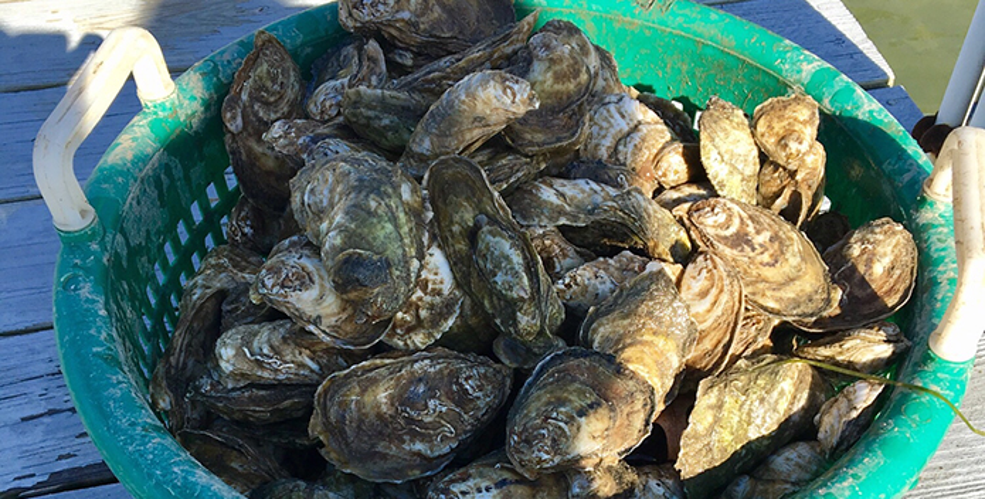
[request] Let me know the depth of the basket handle at pixel [89, 114].
A) 58 centimeters
B) 94 centimeters
[reply] A) 58 centimeters
[request] Can I get the width of the muddy oyster shell at pixel [406, 411]?
A) 6 centimeters
B) 3 centimeters
C) 12 centimeters
[reply] A) 6 centimeters
[request] So how long's the muddy oyster shell at pixel [406, 411]?
A) 10 centimeters
B) 18 centimeters
[reply] A) 10 centimeters
[request] How far does the camera sit from the muddy oyster shell at pixel [406, 411]?
A) 119 centimeters
B) 60 centimeters
C) 462 centimeters
D) 235 centimeters
[reply] B) 60 centimeters
[request] If you stretched a string from the basket handle at pixel [89, 114] straight to the muddy oyster shell at pixel [406, 411], how long would it be?
A) 7 centimeters
B) 20 centimeters
C) 12 centimeters
[reply] B) 20 centimeters
